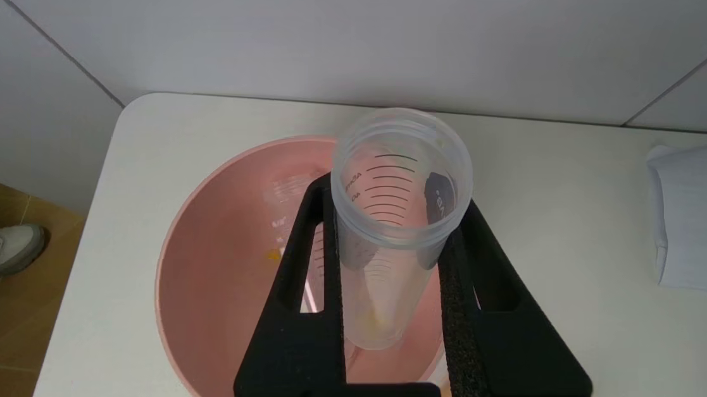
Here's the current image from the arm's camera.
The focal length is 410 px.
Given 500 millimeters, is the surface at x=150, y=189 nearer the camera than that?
yes
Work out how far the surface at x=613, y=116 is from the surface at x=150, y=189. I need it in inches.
13.5 inches
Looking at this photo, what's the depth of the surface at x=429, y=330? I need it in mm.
203 millimeters
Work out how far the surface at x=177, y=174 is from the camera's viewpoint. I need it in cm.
29.8 centimeters
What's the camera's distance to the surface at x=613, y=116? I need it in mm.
297 millimeters
